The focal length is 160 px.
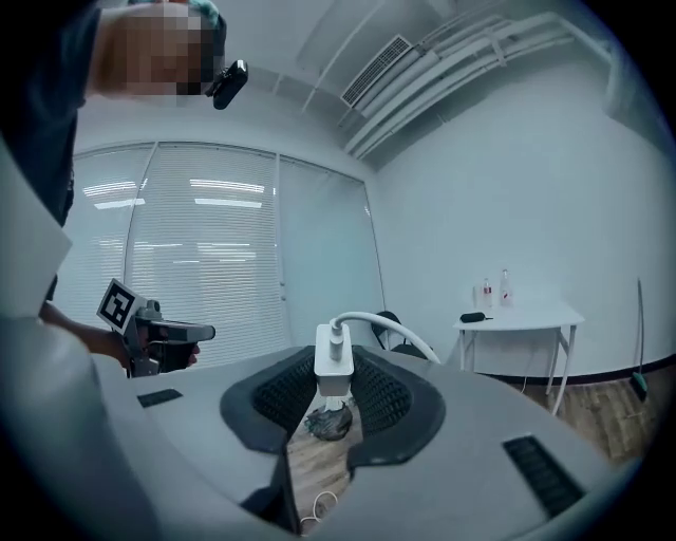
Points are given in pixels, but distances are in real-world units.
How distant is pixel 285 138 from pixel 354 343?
2.251 meters

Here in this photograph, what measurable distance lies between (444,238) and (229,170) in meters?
2.067

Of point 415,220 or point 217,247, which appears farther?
point 415,220

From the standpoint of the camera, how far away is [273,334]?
42.38 inches

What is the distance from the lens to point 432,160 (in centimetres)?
143.6

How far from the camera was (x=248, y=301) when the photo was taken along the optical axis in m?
1.030

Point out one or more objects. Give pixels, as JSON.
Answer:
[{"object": "white charger", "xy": [335, 362]}]

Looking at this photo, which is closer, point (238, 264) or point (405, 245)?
point (238, 264)

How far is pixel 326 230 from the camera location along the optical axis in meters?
1.510

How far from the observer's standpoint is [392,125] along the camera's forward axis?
4.634 feet

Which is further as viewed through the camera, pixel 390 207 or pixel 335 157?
pixel 390 207

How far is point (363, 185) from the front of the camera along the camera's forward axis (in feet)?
6.430

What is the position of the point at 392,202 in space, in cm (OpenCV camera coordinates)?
(73.3, -84.7, 193.4)

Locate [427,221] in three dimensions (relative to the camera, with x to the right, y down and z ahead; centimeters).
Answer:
(98.8, -49.9, 156.2)

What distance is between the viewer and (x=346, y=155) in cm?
188.7

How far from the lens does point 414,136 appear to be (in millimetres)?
1566

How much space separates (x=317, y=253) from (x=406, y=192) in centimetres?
133.3

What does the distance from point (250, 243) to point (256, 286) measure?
325 millimetres
